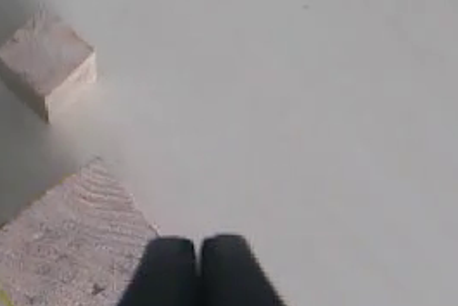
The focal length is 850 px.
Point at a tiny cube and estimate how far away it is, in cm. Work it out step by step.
Position in the image: (49, 63)
Edge pixels: (15, 32), (78, 94)
Size in pixels = sqrt((78 - 15)^2 + (94 - 32)^2) = 88 px
Physical size: about 4.8 cm
Distance from the camera = focal length * physical size / size in pixels = 850 * 4.8 / 88 = 46.4 cm
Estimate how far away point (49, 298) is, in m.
0.26
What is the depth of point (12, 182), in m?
0.47
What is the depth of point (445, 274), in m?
0.46
